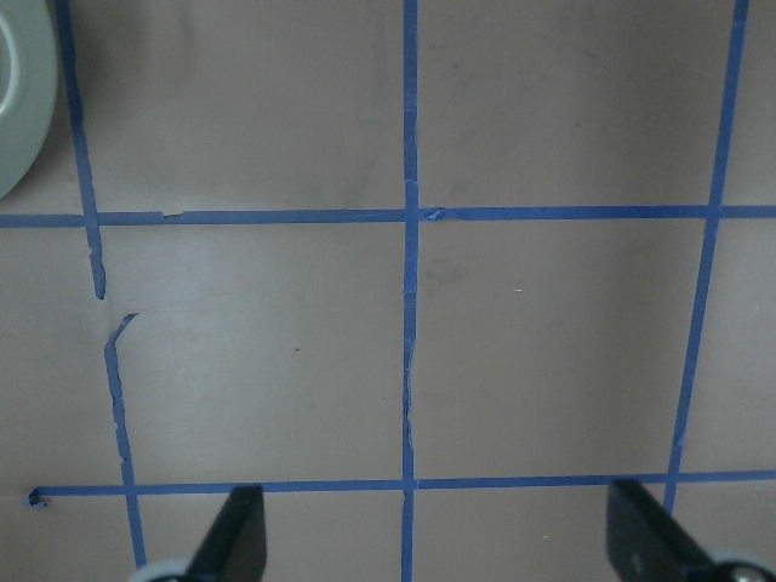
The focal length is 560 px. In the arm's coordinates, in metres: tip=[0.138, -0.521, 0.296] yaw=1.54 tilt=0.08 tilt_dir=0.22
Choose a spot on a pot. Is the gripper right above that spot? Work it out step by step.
Pot: pixel (15, 103)
Spot straight below the gripper: (398, 292)
Offset right in the image ≈ -0.254 m
Offset up in the image ≈ 0.144 m
Image right, in the arm's axes = (cos(yaw), sin(yaw)) = (cos(1.54), sin(1.54)) = (0.031, 1.000)
Image up, in the arm's axes = (-sin(yaw), cos(yaw)) = (-1.000, 0.031)
Move = offset right × image right + offset up × image up = -0.254 × (0.031, 1.000) + 0.144 × (-1.000, 0.031) = (-0.152, -0.250) m
Goal = tip + move = (0.138, -0.521) + (-0.152, -0.250) = (-0.014, -0.771) m
Distance to move = √((-0.152)² + (-0.250)²) = 0.293 m
Lined up (within 0.02 m)? 0.293 ≥ 0.02, so no
